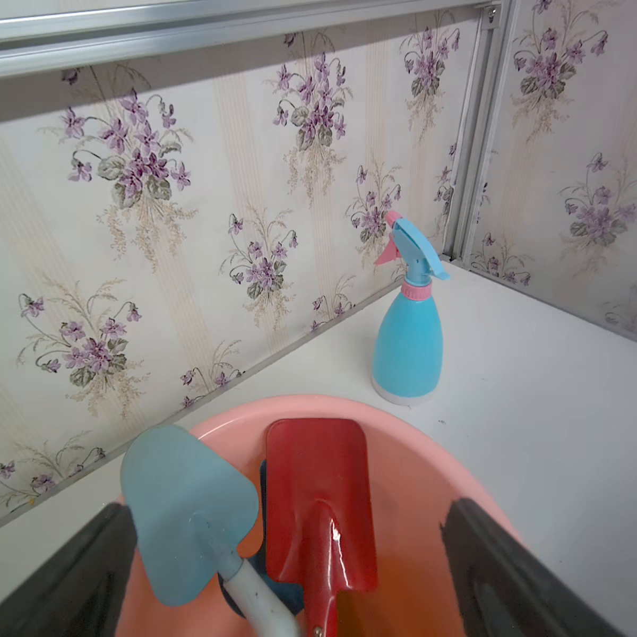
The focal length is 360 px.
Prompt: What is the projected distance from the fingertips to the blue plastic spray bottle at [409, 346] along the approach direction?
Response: Around 282 millimeters

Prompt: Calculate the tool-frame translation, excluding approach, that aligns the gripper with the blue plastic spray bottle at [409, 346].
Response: 134 millimeters right, 124 millimeters down

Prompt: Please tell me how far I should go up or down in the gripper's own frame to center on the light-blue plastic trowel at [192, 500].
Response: 99 millimeters down

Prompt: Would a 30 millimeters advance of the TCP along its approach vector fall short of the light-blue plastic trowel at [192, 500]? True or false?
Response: True

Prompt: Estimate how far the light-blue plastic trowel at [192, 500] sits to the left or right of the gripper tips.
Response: 58 millimeters left

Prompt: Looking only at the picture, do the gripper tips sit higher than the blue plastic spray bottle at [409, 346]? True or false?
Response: False

